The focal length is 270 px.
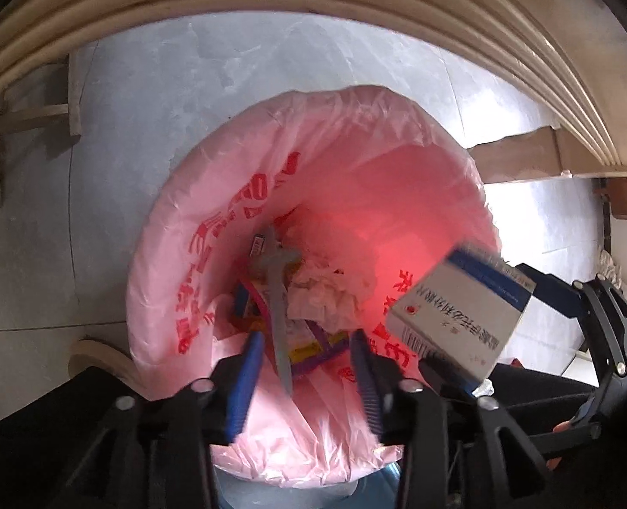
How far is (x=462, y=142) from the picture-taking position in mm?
517

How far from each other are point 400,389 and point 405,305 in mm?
55

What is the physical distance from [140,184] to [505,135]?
2.997 feet

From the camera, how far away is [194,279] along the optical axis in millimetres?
180

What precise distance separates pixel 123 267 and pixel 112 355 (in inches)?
5.54

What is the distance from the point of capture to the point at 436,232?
215 mm

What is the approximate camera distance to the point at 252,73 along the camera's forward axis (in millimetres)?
368

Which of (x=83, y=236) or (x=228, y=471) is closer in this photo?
(x=228, y=471)

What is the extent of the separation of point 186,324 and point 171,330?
0.02 meters

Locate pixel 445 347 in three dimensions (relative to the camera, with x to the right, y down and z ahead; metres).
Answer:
(0.061, 0.041, 0.104)

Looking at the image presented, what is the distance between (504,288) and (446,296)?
0.04 m

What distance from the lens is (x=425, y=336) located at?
111 millimetres

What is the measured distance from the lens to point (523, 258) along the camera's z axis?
0.63 meters

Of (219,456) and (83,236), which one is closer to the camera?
(219,456)

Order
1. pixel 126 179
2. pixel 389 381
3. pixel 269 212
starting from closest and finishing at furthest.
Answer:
pixel 389 381 → pixel 269 212 → pixel 126 179

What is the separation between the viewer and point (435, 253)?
9.01 inches

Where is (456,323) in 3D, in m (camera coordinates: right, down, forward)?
(0.070, 0.032, 0.112)

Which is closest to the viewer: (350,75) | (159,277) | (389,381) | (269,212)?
(389,381)

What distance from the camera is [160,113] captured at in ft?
1.07

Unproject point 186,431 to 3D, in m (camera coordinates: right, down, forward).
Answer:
(-0.034, 0.048, 0.054)

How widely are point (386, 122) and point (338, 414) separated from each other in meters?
0.23

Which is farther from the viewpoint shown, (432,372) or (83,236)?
(83,236)

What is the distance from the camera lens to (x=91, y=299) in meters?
0.31
